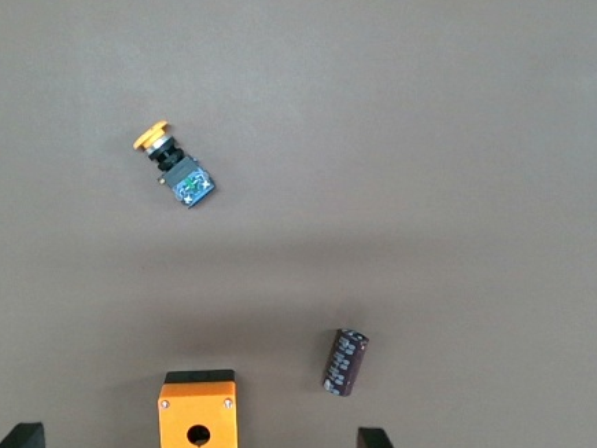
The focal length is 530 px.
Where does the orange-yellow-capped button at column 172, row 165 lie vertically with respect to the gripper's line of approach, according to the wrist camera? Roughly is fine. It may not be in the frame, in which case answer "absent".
up: 96 mm
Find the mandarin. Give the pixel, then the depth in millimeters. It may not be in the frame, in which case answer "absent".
absent
